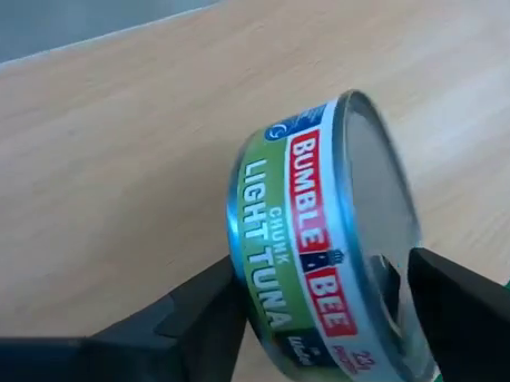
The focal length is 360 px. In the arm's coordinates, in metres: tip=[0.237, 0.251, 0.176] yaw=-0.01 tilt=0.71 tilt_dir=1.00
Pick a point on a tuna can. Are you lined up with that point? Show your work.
Tuna can: at (327, 228)
Spot straight below the gripper: (335, 266)
Gap right in the image ≈ -0.018 m
Gap up in the image ≈ 0.006 m
Image right, in the arm's axes = (cos(yaw), sin(yaw)) = (cos(-0.01), sin(-0.01)) = (1.000, -0.010)
Image up, in the arm's axes = (-sin(yaw), cos(yaw)) = (0.010, 1.000)
Move = gap right * image right + gap up * image up = -0.018 * (1.000, -0.010) + 0.006 * (0.010, 1.000) = (-0.018, 0.006) m
Goal = tip + move = (0.237, 0.251) + (-0.018, 0.006) = (0.219, 0.257) m
Length of the move = sqrt((-0.018)^2 + 0.006^2) = 0.019 m
Lined up (within 0.02 m)? 0.019 < 0.02, so yes
